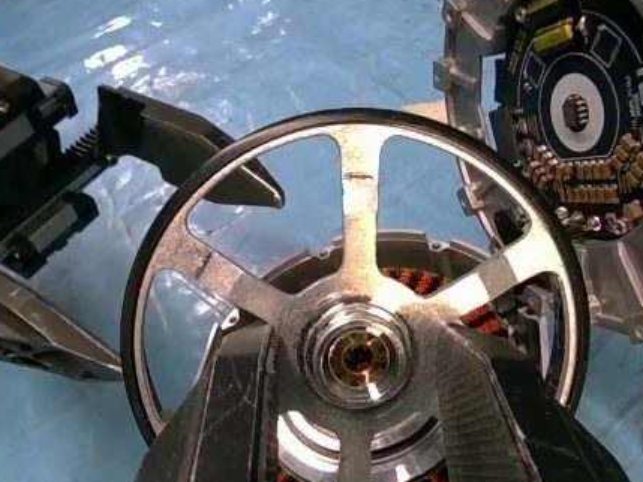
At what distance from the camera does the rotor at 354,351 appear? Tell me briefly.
9.8 cm from the camera.
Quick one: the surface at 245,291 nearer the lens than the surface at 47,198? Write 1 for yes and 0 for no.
1
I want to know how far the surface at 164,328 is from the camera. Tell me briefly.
It's 22.1 cm away.
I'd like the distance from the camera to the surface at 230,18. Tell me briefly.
About 39.3 cm from the camera.
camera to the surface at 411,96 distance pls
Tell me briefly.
The camera is 27.6 cm from the surface at 411,96.
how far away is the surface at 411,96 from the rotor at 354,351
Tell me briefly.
Close to 20.0 cm.
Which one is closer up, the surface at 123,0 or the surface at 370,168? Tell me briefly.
The surface at 370,168 is nearer the lens.
